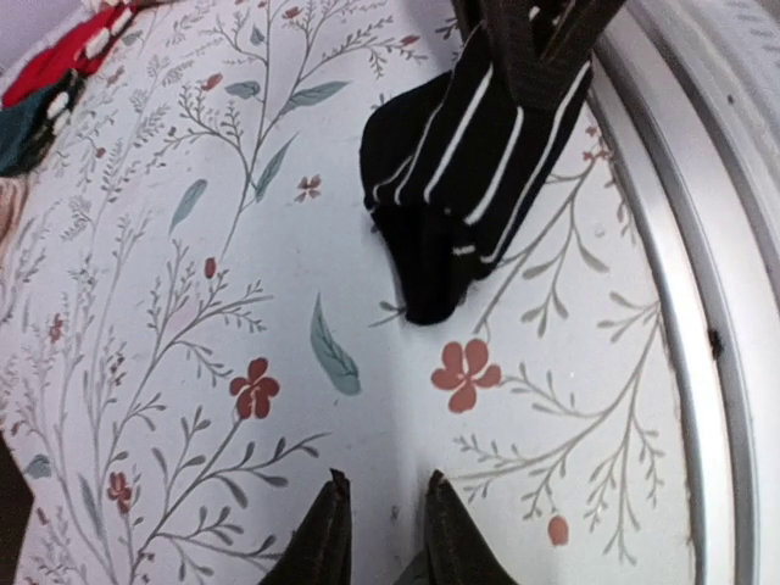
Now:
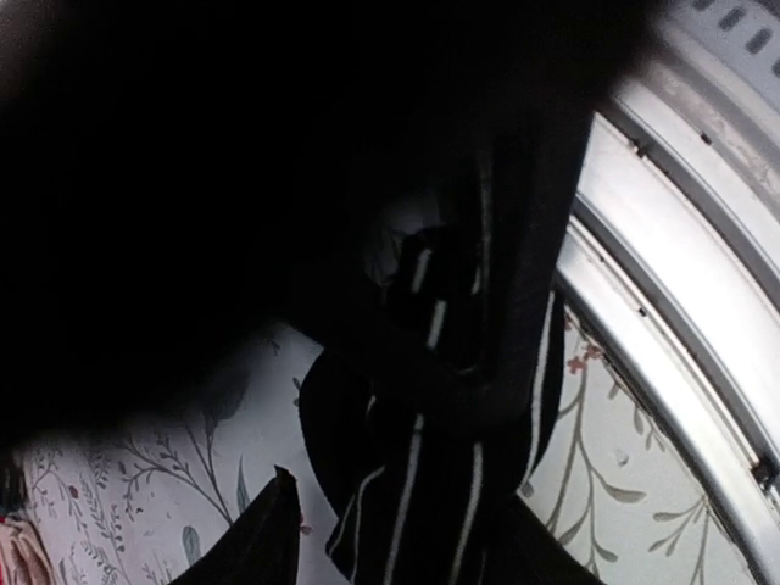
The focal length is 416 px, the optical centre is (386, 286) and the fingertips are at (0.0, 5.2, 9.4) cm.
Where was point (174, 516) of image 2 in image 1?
[195, 170]
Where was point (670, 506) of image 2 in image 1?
[627, 292]
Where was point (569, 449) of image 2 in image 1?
[562, 204]
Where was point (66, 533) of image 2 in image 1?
[60, 190]
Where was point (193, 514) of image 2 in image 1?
[216, 170]
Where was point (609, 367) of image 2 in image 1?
[612, 166]
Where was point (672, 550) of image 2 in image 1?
[617, 338]
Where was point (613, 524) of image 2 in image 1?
[575, 282]
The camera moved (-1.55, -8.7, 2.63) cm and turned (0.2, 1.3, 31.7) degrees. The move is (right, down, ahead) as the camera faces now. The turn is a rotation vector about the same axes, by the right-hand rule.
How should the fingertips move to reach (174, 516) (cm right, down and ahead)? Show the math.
In image 1: (195, 170)
Lens distortion: too large to triangulate
Estimated depth ≈ 13.0 cm
Right of the camera ≈ -8.2 cm
Down from the camera ≈ 8.9 cm
Offset = (right, down, depth) - fingertips = (-8.2, 8.9, 13.0) - (0.0, 5.2, 9.4) = (-8.2, 3.7, 3.6) cm
Between the fingers? no
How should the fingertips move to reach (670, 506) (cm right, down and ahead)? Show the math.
In image 1: (627, 292)
Lens distortion: too large to triangulate
Estimated depth ≈ 7.7 cm
Right of the camera ≈ 7.1 cm
Down from the camera ≈ 5.5 cm
Offset = (right, down, depth) - fingertips = (7.1, 5.5, 7.7) - (0.0, 5.2, 9.4) = (7.1, 0.3, -1.7) cm
Between the fingers? no
